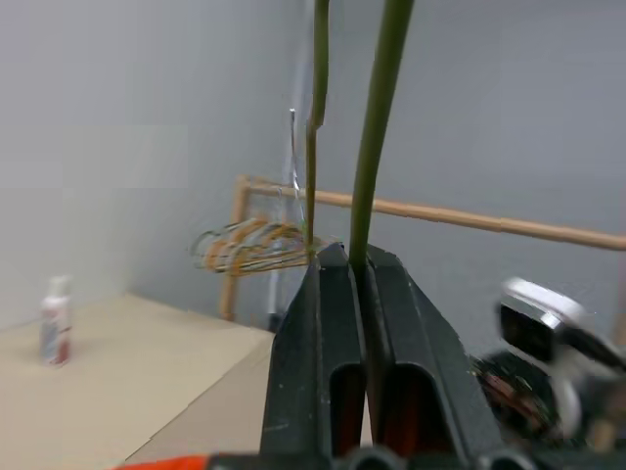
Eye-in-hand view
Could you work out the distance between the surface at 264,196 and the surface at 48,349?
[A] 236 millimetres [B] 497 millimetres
B
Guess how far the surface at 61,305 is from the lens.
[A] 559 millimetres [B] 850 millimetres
A
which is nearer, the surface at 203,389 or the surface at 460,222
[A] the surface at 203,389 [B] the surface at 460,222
A
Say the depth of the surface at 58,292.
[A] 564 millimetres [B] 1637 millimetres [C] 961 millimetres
A
